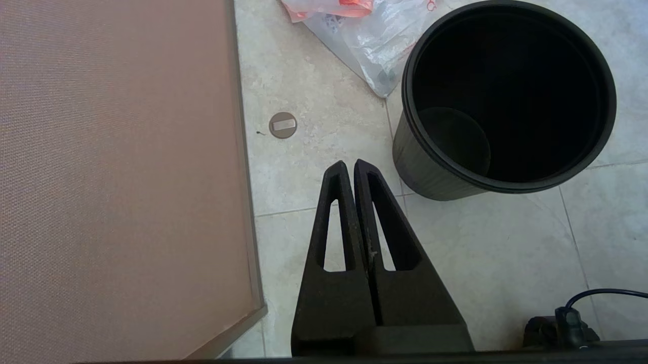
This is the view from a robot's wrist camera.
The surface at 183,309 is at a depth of 35.2 cm.
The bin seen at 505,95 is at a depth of 56.3 cm.
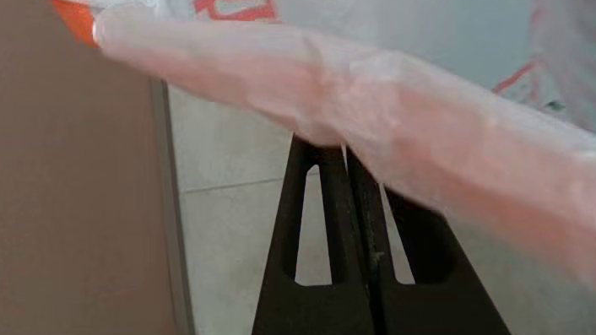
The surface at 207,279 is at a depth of 64.4 cm.
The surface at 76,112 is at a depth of 41.2 cm.
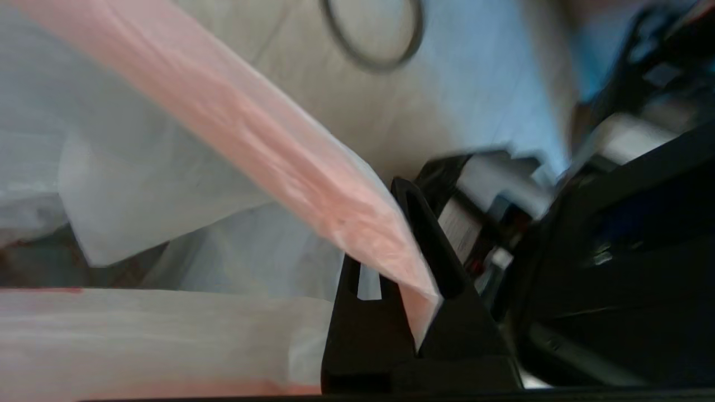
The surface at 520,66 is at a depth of 100.4 cm.
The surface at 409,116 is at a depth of 79.7 cm.
